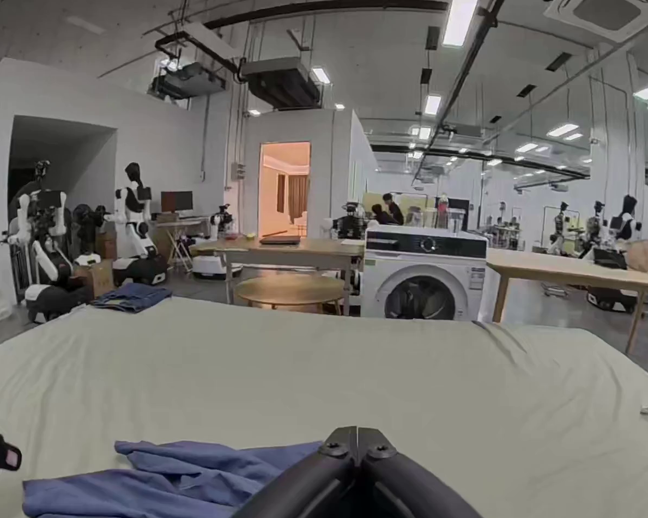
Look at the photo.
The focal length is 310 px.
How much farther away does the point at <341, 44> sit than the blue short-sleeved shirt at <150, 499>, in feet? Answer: That's about 20.7 ft.
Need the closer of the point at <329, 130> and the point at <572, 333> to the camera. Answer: Looks like the point at <572, 333>.
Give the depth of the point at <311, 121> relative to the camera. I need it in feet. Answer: Around 20.5 ft.
